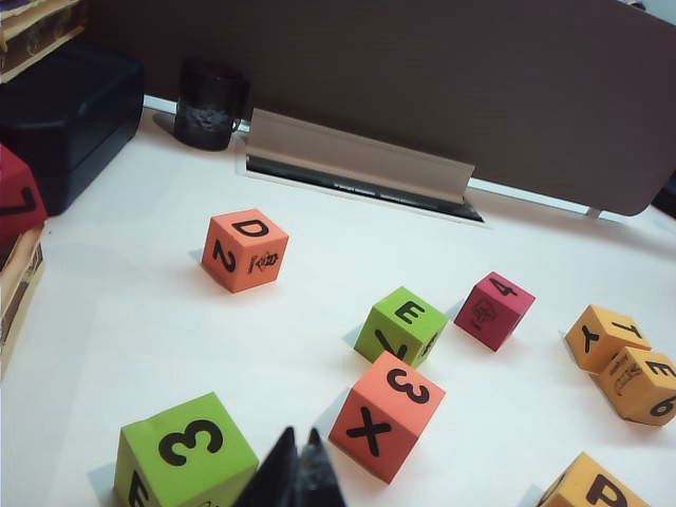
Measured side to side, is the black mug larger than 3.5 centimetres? Yes
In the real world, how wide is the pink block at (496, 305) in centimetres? 5.0
